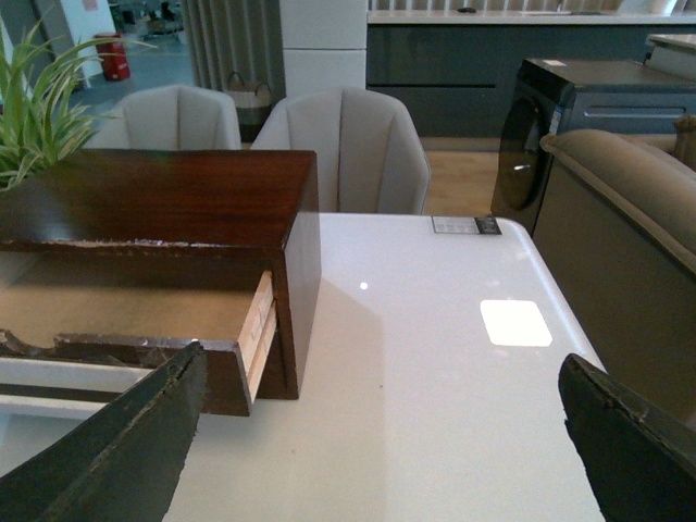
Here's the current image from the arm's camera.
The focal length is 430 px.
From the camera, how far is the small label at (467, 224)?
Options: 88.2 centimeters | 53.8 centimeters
88.2 centimeters
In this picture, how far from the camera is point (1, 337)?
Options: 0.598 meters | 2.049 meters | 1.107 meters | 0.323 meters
0.323 meters
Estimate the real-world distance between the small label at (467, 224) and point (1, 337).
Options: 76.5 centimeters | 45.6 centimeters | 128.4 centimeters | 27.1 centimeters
76.5 centimeters
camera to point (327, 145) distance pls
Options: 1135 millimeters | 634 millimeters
1135 millimeters
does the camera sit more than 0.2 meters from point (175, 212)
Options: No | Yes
Yes
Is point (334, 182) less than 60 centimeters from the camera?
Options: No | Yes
No
